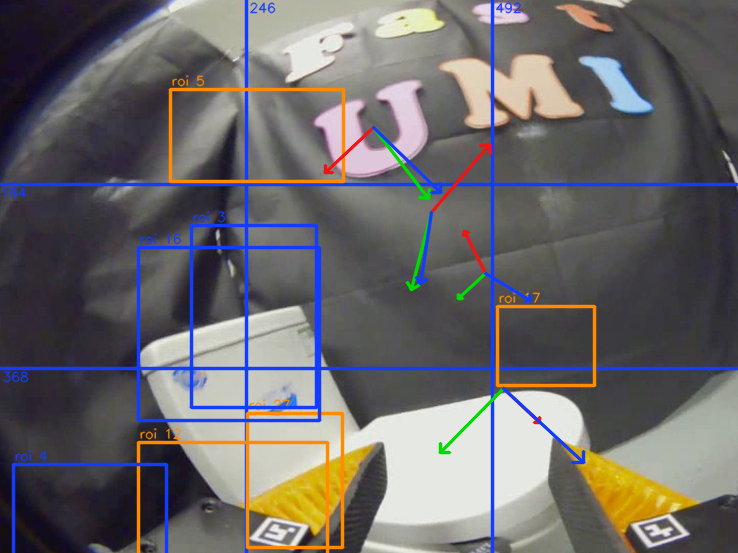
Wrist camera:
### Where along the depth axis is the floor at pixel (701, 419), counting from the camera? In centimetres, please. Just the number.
45.9

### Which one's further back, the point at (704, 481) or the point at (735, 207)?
point at (735, 207)

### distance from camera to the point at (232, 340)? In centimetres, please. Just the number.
50.9

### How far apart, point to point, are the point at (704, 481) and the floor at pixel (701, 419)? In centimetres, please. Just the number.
29.1

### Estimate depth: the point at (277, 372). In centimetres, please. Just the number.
55.0

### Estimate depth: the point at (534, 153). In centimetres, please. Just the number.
69.4

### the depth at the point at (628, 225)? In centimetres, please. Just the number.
62.0

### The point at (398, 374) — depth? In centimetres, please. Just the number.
78.4

